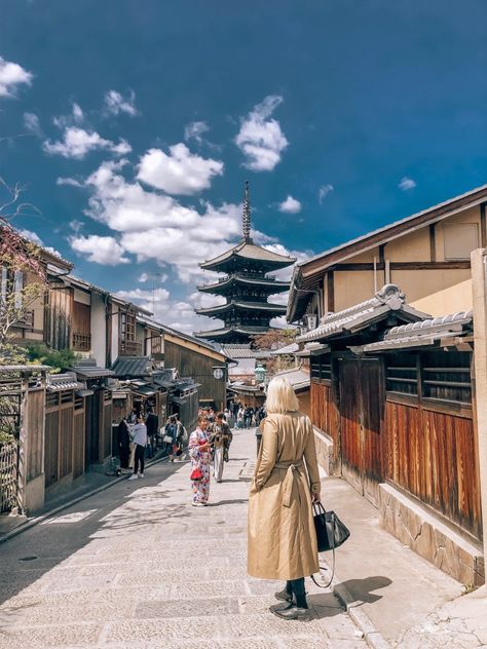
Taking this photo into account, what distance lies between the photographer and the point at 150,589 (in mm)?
5309

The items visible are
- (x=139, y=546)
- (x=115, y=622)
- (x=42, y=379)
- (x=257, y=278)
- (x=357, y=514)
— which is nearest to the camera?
(x=115, y=622)

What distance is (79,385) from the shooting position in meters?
12.5

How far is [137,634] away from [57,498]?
779cm

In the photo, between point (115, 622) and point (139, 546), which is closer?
point (115, 622)

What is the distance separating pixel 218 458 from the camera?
12.5 meters

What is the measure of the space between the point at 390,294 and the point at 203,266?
45038 millimetres

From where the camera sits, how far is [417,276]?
46.6 ft

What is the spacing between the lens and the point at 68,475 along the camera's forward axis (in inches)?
496

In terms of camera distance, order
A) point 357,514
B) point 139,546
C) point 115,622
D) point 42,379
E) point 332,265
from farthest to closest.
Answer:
point 332,265 > point 42,379 > point 357,514 > point 139,546 > point 115,622

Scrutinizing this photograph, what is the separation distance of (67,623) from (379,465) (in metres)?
5.54

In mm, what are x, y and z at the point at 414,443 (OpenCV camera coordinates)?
(2242, 1555, 6559)

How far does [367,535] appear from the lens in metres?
7.07

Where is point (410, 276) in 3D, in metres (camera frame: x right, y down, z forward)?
(4.75, -1.36, 14.23)

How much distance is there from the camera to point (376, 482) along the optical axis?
8.66m

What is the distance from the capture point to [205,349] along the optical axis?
3750 cm

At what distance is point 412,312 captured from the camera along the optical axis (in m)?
7.53

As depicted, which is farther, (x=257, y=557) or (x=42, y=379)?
(x=42, y=379)

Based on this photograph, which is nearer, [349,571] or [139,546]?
[349,571]

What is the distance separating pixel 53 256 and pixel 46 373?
12.3 ft

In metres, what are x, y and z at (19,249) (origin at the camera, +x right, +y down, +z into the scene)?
(-4.90, -1.65, 10.92)

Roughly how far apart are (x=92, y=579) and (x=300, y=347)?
1190 centimetres

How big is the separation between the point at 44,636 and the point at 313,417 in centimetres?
1227
